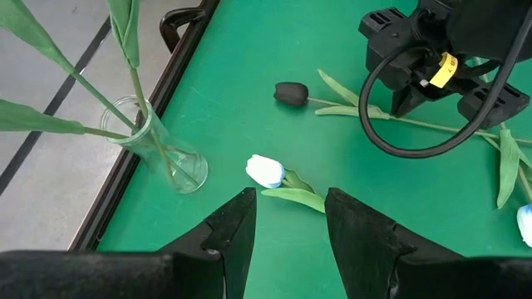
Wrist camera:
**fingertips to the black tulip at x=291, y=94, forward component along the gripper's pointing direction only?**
11.2 inches

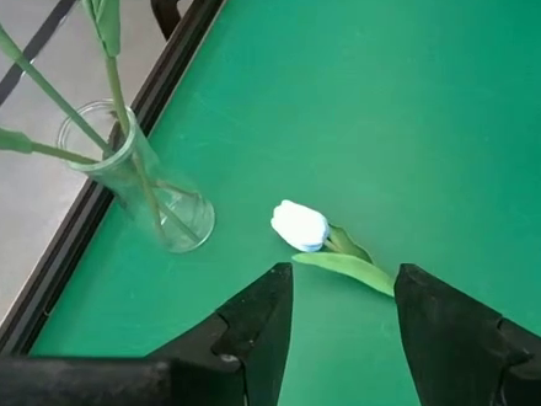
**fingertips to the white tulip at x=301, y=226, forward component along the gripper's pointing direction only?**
8.1 inches

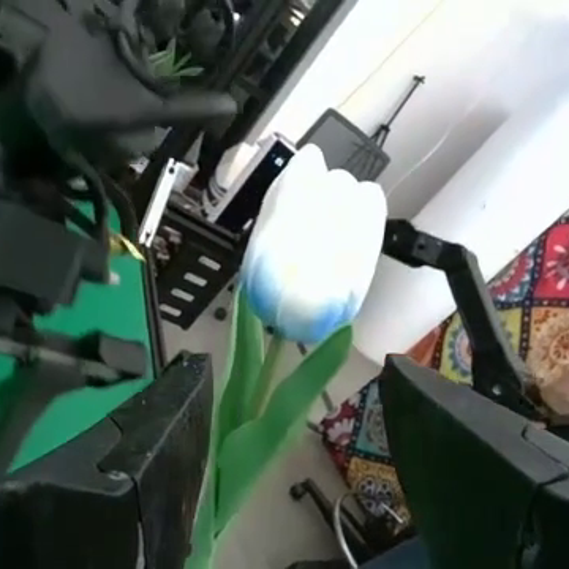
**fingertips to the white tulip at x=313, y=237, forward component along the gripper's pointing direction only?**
1.1 inches

